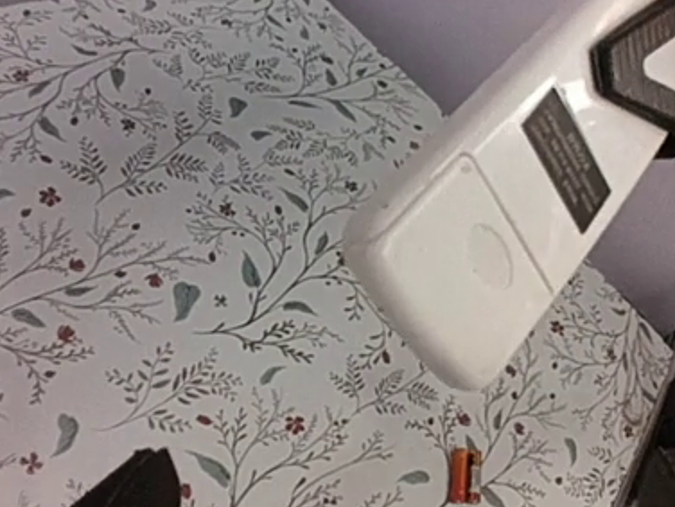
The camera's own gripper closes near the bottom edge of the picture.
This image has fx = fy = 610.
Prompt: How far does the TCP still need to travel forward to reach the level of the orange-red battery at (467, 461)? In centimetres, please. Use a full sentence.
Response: The fingertips would draw level with the orange-red battery at (467, 461) after a forward move of 23.2 cm.

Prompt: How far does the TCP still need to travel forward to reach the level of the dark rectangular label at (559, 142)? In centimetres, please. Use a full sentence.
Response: The fingertips would draw level with the dark rectangular label at (559, 142) after a forward move of 8.0 cm.

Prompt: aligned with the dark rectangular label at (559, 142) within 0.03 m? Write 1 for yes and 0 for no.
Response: 0

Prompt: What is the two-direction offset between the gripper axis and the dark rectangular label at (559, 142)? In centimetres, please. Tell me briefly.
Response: Shift 3.8 cm right and 3.1 cm up.

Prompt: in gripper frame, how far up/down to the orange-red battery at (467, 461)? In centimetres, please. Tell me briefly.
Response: Go 28.0 cm down.

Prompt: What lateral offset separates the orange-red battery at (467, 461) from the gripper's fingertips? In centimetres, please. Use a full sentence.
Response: The TCP must translate sideways to align with the orange-red battery at (467, 461), by 4.3 cm right.

